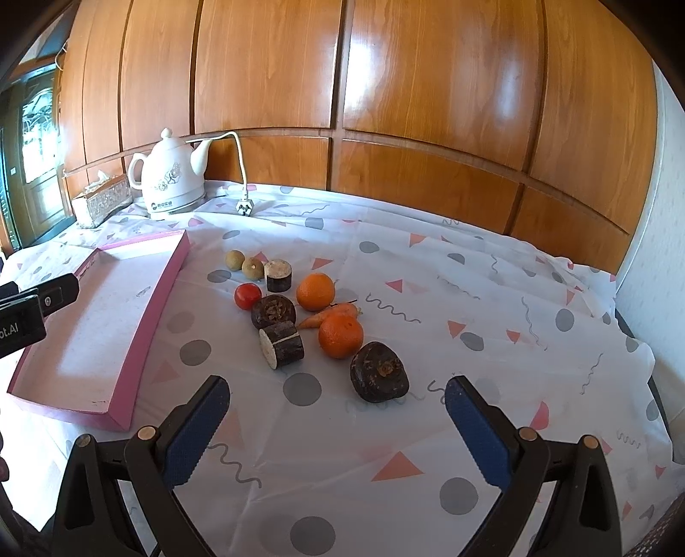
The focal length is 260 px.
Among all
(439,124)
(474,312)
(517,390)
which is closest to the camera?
(517,390)

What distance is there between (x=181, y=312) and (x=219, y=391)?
0.185 meters

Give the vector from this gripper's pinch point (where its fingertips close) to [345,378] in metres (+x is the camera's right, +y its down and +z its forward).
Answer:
(0.007, 0.029, 0.079)

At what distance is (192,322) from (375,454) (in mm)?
206

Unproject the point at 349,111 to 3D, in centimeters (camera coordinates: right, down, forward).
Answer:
(2.4, -35.1, 40.2)

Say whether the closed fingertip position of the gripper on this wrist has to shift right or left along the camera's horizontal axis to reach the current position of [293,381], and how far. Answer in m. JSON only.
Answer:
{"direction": "left", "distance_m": 0.036}

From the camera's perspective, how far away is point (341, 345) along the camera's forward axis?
21.0cm

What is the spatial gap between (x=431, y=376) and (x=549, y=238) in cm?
46.4

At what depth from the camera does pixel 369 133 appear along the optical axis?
0.427m

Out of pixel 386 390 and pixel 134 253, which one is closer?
pixel 386 390

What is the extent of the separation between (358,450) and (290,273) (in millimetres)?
194

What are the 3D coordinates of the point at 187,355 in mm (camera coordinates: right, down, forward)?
(-132, 50, 203)

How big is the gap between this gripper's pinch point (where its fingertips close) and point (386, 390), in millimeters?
69

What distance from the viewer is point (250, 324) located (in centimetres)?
24.3

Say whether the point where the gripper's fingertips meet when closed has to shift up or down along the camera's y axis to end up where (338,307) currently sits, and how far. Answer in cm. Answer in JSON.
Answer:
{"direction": "up", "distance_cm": 2.8}

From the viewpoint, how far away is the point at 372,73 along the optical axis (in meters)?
0.343

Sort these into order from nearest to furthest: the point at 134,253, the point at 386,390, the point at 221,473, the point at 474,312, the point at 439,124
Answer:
1. the point at 221,473
2. the point at 386,390
3. the point at 474,312
4. the point at 134,253
5. the point at 439,124

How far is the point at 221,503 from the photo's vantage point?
0.375ft

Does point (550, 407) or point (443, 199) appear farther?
point (443, 199)

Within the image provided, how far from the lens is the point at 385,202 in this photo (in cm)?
48.4

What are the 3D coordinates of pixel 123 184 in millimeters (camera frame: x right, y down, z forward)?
(-597, -318, 503)

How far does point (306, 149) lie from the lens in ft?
1.542

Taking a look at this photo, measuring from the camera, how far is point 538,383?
0.206m

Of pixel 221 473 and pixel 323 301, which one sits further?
pixel 323 301

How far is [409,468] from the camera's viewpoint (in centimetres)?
14.8

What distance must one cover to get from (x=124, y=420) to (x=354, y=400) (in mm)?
181

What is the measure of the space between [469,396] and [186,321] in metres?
0.250
